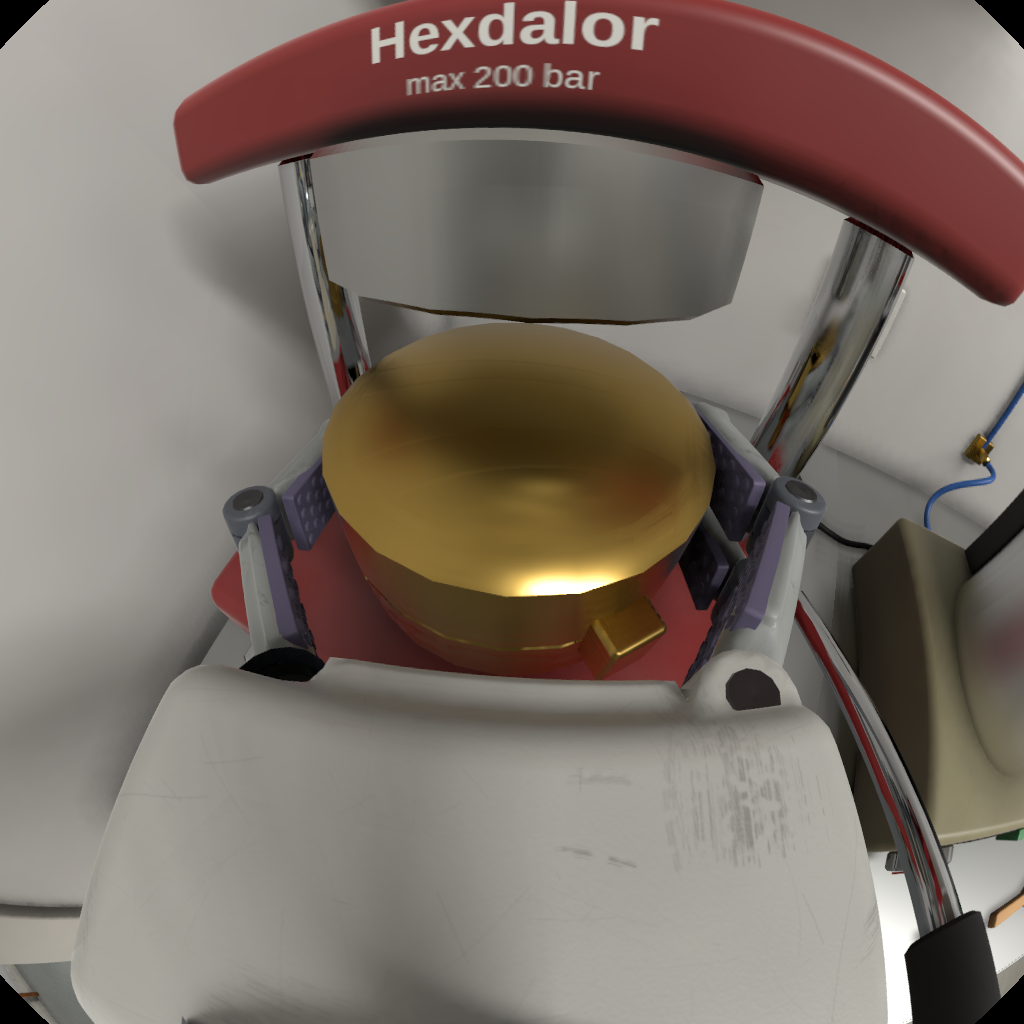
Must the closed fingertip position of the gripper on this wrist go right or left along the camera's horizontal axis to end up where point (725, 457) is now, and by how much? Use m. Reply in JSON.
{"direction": "right", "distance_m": 0.053}

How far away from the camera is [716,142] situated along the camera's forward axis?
0.164 ft

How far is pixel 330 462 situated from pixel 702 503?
8.6 centimetres

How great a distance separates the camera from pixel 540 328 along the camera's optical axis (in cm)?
12.9

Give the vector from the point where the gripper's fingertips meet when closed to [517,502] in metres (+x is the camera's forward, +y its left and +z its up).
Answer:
(-0.048, 0.001, -0.015)

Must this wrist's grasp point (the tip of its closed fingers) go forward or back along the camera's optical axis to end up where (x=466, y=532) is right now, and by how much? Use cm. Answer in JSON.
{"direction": "back", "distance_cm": 5.3}

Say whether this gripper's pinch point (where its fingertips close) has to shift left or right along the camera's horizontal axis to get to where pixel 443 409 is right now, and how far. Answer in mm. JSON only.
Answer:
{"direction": "left", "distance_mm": 19}

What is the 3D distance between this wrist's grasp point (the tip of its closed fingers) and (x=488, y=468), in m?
0.044

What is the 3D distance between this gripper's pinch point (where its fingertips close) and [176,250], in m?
0.221

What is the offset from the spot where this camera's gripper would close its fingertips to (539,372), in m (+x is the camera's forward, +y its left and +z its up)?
(-0.018, -0.006, 0.022)

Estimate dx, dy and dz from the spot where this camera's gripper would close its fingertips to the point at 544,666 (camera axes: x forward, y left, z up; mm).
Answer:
(-21, -7, -59)

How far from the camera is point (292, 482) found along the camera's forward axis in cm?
9.8

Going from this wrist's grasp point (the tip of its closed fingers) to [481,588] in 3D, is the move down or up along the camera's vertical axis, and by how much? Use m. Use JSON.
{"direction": "down", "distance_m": 0.031}

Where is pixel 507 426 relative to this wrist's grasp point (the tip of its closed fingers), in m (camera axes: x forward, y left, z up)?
(-0.034, 0.003, 0.003)

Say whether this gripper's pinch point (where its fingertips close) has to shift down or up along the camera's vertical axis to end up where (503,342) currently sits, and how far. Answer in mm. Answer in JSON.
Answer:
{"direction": "up", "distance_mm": 35}

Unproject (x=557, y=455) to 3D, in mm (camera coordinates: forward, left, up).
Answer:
(90, -10, 12)

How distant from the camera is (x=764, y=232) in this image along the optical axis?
0.878ft

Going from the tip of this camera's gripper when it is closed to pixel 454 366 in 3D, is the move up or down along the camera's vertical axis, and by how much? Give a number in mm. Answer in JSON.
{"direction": "up", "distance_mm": 24}

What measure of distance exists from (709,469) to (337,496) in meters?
0.087

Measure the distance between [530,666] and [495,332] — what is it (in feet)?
0.334
